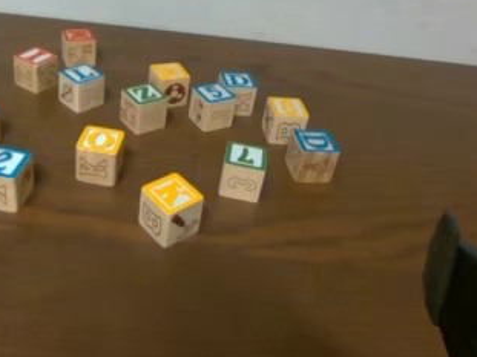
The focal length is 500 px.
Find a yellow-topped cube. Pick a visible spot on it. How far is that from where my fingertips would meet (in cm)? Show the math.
Where the fingertips would meet: at (170, 290), depth ~ 9.5 cm
Yellow-topped cube: at (287, 115), depth ~ 42.0 cm
Ahead = object depth - fingertip depth = 42.0 - 9.5 = 32.5 cm
Right of the fingertips ~ 9.8 cm
Down from the fingertips ~ -2.8 cm
Straight-line distance = sqrt(ahead**2 + right**2 + down**2) = sqrt(32.5**2 + 9.8**2 + (-2.8)**2) = 34.1 cm
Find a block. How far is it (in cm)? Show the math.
Location: (171, 201)
Edges: (157, 179), (184, 238)
Span in pixels = sqrt((184 - 157)**2 + (238 - 179)**2) = 65 px
True span ~ 4.1 cm
Depth = focal length * true span / span in pixels = 500 * 4.1 / 65 = 31.5 cm
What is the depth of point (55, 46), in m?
0.549
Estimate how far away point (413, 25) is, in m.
0.596
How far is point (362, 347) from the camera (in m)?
0.271
